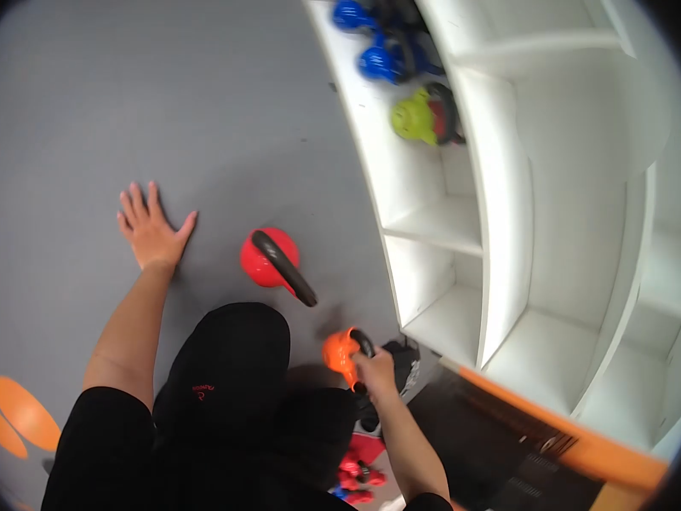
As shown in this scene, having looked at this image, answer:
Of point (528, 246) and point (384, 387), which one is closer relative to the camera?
point (384, 387)

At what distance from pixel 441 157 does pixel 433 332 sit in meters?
0.566

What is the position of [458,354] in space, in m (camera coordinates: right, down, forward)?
(0.347, 0.286, 0.669)

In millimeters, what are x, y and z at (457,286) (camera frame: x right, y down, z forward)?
(469, 124, 968)

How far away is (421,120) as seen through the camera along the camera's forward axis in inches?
22.58

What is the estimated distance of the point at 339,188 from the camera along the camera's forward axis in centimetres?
60.6

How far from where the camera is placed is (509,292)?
1.780 feet

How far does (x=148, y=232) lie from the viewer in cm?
37.7

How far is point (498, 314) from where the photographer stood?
52.4 centimetres

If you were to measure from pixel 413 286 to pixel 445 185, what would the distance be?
0.356m

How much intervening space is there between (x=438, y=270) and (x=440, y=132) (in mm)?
462

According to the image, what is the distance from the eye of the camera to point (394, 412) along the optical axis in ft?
1.285

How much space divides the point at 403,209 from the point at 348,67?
0.413 meters

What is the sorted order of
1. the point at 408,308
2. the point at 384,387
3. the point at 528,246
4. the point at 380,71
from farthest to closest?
the point at 408,308 → the point at 528,246 → the point at 380,71 → the point at 384,387

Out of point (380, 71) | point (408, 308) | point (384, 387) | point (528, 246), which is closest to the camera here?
point (384, 387)

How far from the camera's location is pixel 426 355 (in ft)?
3.517

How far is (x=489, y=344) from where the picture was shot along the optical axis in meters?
0.537

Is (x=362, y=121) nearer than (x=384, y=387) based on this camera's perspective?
No

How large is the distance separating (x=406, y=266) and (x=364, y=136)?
384 millimetres

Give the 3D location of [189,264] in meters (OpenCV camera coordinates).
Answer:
(-0.299, 0.018, 0.457)

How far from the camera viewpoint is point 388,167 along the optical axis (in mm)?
654

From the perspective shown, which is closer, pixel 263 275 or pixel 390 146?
pixel 263 275

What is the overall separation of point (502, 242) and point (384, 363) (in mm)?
335
